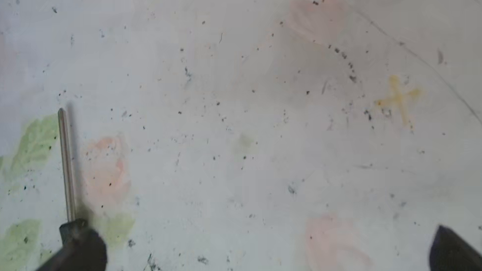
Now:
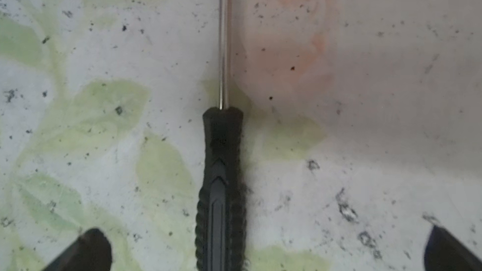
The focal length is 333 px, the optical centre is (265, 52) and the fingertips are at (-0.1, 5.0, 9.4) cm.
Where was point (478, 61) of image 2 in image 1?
[200, 149]
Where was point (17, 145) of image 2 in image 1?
out of view
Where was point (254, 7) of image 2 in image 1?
[86, 155]
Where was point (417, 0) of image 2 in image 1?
[162, 125]
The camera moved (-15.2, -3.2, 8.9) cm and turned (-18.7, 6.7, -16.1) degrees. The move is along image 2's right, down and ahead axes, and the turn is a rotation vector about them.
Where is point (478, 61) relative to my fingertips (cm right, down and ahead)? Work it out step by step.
Same point in image 1: (200, 149)
Lens distortion: small
With the camera's turn undone = (200, 149) rotated by (18.7, -6.7, 16.1) degrees = (152, 13)
Parallax in x = 152 - 478 = -326 px
Pixels from centre = 152 - 265 = -113 px
Depth = (focal length * move right - pixels from centre * move ahead) / parallax = (333 * (-15.2) - (-113) * 8.9) / (-326) = (-5061.6 - (-1005.7)) / (-326) = -4055.9 / (-326) = 12.4 cm
Right of the camera = (x - centre x) * depth / focal length = (478 - 265) * 12.4 / 333 = 7.9 cm
Down from the camera = (y - centre y) * depth / focal length = (61 - 52) * 12.4 / 333 = 0.3 cm
From the fingertips = (right, down, depth) - fingertips = (7.9, 0.3, 12.4) - (-0.1, 5.0, 9.4) = (8.0, -4.7, 3.0) cm
Is that point where the fingertips would close? no
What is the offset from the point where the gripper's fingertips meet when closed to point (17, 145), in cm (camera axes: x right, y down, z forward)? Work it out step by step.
Same point in image 1: out of view, so can't triangulate
Depth ~ 15.4 cm
Right of the camera ~ -11.5 cm
Down from the camera ~ 4.0 cm
From the fingertips = (right, down, depth) - fingertips = (-11.5, 4.0, 15.4) - (-0.1, 5.0, 9.4) = (-11.4, -1.0, 6.0) cm
Is that point where the fingertips would close? no
